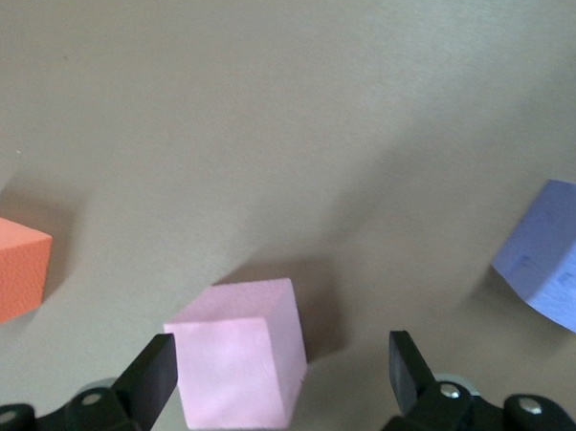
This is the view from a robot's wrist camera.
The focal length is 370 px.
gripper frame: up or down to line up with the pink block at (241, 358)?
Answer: down
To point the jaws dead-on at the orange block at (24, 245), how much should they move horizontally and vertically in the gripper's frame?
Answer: left 17.8 cm; up 2.2 cm
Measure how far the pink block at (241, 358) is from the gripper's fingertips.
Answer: 3.8 cm
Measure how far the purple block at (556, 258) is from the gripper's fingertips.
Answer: 13.1 cm
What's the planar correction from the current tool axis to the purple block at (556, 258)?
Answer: right 12.6 cm; up 3.3 cm
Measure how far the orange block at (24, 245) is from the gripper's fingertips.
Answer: 19.9 cm
